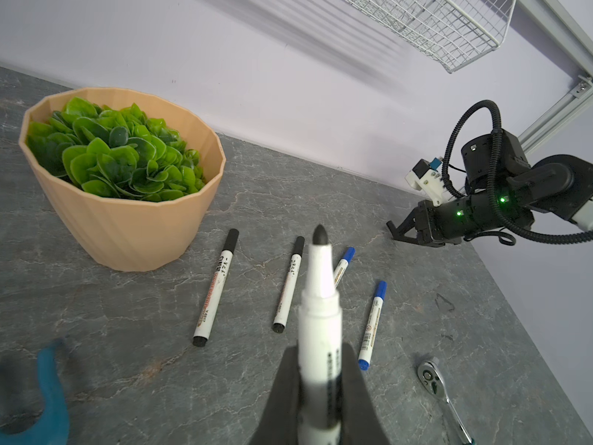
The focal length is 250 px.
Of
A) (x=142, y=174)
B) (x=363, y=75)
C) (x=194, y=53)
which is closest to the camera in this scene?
(x=142, y=174)

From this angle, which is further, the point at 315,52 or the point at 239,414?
the point at 315,52

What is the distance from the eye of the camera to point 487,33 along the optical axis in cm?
26.7

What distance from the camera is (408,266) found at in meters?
0.466

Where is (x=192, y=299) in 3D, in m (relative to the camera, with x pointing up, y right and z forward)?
(-0.077, -0.111, 0.279)

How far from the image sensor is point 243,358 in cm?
26.5

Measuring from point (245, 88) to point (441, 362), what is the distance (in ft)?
1.729

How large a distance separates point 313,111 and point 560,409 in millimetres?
672

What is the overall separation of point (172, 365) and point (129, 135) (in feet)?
0.627

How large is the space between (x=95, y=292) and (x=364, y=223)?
407mm

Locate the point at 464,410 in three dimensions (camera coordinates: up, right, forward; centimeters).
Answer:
(-24.1, 23.1, 33.2)

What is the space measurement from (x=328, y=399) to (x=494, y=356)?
1.707ft

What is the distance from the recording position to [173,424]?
0.709 ft

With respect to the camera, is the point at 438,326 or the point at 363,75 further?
the point at 363,75

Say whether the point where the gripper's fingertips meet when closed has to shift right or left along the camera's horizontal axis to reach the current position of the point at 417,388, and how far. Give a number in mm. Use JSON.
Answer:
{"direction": "right", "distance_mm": 154}

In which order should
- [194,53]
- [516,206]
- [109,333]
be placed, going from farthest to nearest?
[194,53]
[516,206]
[109,333]

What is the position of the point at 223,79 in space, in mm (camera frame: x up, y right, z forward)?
(229, -124, 434)

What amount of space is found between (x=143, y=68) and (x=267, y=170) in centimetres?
24.0

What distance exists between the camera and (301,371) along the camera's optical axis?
0.069 metres

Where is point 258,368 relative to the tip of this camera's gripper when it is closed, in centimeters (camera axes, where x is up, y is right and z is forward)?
(-9.2, -4.3, 17.0)

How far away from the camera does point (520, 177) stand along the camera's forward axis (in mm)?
289

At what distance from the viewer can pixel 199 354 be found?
25.2 cm

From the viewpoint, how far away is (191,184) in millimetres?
232

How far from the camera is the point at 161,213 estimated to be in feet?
0.641

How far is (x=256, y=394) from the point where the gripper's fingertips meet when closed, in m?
0.194

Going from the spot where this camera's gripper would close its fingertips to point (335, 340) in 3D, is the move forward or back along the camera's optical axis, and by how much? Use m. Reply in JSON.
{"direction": "back", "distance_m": 0.027}

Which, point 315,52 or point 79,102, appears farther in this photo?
point 315,52
